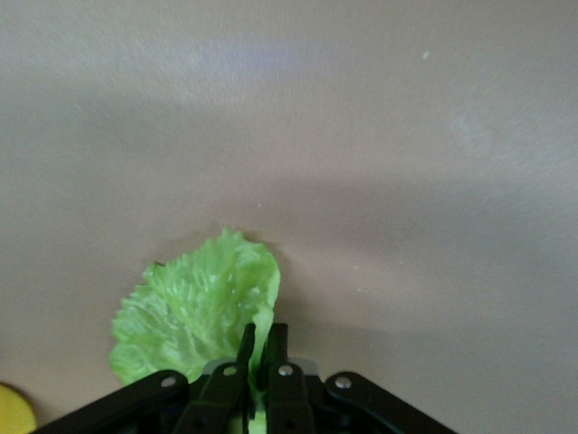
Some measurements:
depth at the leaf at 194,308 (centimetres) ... 15.2
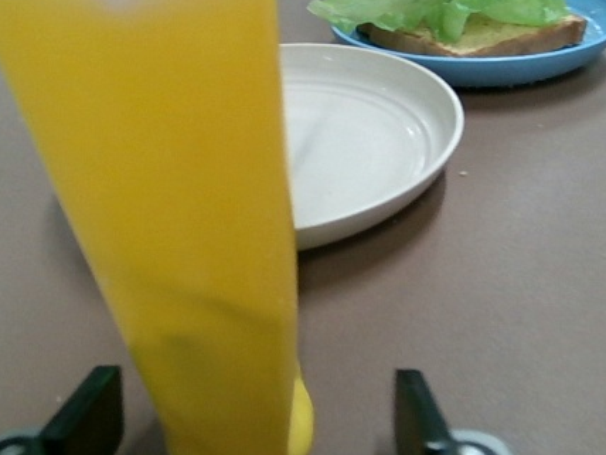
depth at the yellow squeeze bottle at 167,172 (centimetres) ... 8.5
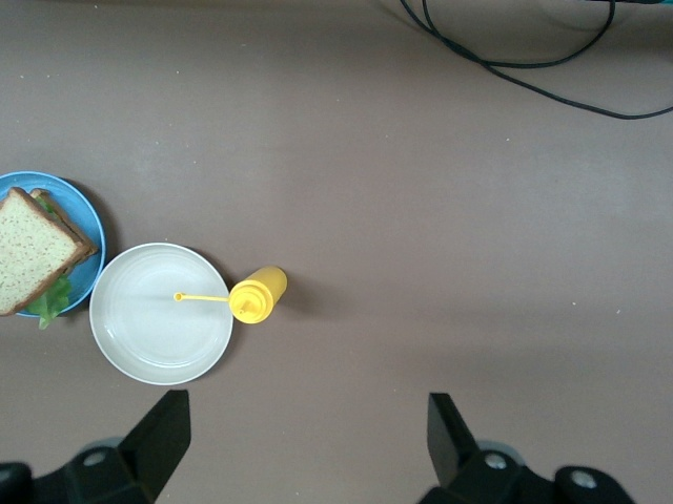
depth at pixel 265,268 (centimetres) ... 55.6
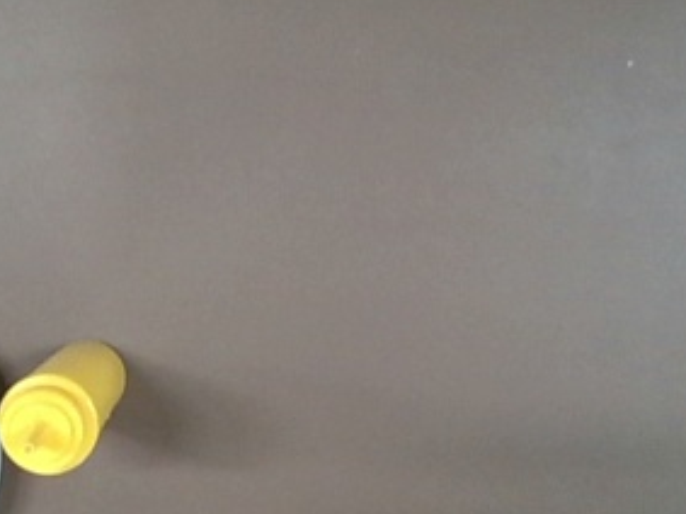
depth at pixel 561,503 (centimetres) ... 59.8
